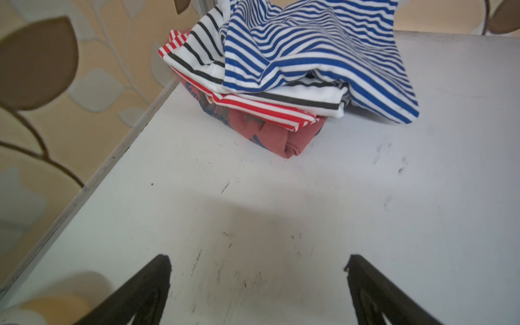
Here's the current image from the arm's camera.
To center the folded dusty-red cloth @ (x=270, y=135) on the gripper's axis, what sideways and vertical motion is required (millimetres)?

right: 11 mm, then up: 25 mm

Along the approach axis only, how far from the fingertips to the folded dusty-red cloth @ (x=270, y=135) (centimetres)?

approx. 12.0 cm

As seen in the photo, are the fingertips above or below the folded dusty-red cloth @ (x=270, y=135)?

below

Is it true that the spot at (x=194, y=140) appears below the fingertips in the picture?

no

